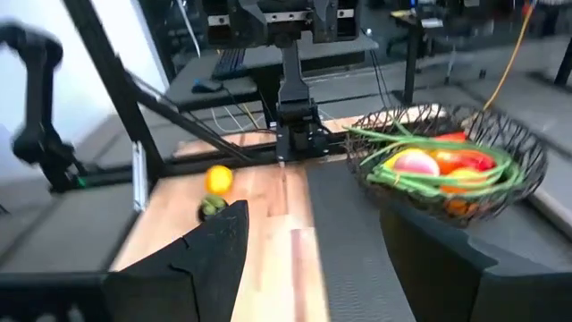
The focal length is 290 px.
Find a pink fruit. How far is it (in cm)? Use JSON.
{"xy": [416, 162], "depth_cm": 50.0}
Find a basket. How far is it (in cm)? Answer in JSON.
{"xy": [430, 120], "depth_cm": 68.9}
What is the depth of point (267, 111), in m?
1.047
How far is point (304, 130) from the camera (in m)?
0.672
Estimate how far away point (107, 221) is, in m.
0.613
